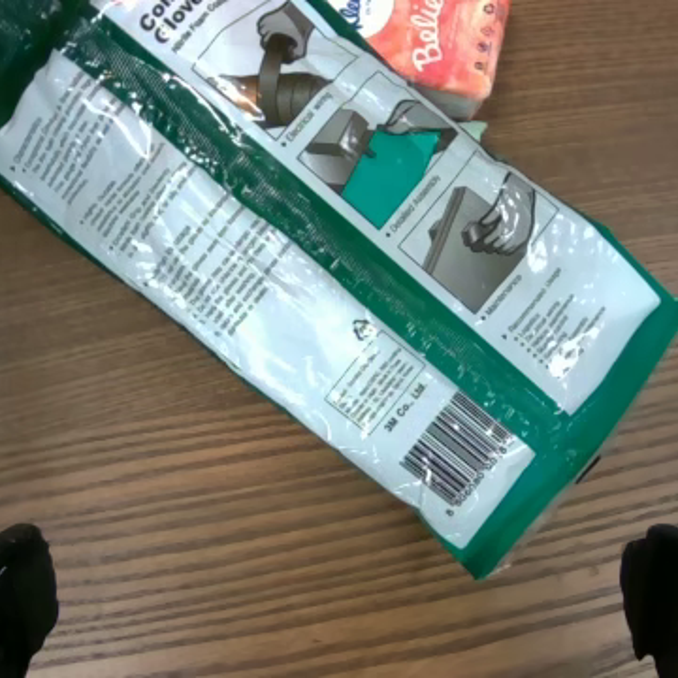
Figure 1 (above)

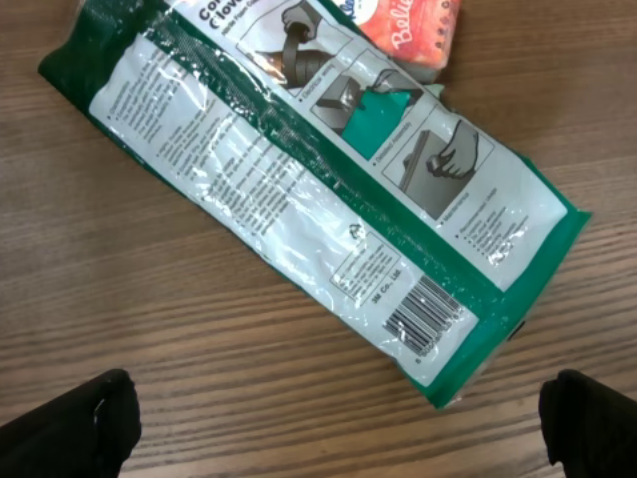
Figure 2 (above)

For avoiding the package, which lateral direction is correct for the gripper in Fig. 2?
left

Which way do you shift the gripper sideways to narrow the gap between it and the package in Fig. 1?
right

